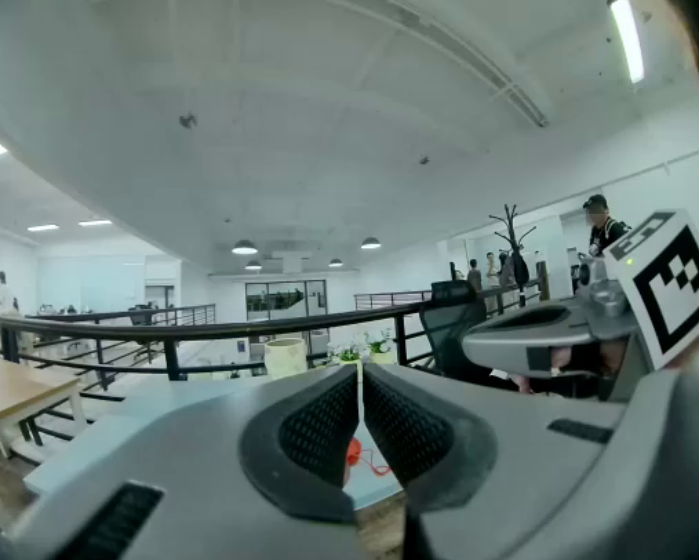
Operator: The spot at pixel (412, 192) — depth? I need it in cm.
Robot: Roughly 441.9 centimeters from the viewpoint.
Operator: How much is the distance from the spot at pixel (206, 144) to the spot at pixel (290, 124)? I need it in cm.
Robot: 132.3 centimeters or so.
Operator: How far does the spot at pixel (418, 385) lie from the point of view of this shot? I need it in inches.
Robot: Depth: 3.3 inches.
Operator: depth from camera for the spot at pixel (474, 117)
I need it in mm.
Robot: About 2323 millimeters.
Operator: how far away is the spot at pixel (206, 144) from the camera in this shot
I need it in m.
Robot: The spot at pixel (206, 144) sits about 2.366 meters away.
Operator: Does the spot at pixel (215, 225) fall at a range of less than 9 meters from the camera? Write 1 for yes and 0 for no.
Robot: 1
